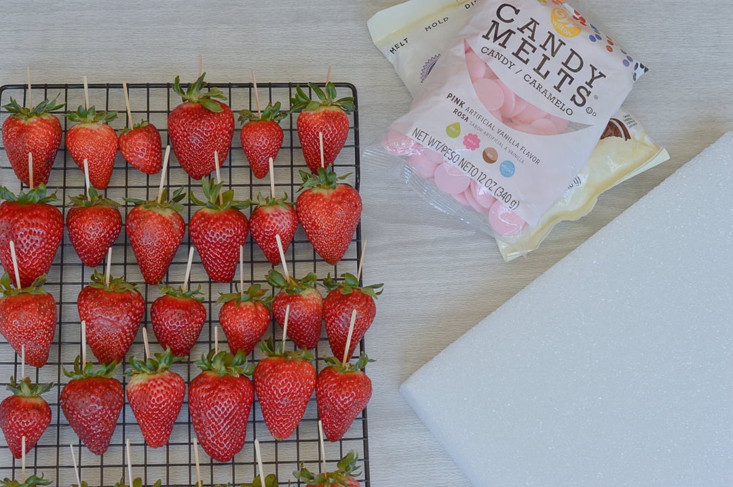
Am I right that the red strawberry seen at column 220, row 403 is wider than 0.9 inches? Yes
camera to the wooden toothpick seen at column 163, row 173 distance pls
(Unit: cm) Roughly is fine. I'd estimate 75 centimeters.
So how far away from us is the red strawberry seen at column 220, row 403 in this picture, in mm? 725 millimeters.
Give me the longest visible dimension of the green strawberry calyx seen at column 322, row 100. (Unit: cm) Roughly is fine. Probably 4 centimeters.
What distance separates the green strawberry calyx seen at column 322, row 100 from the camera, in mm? 774 millimeters.
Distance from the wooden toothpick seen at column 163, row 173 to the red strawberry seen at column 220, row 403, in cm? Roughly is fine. approx 15 centimeters
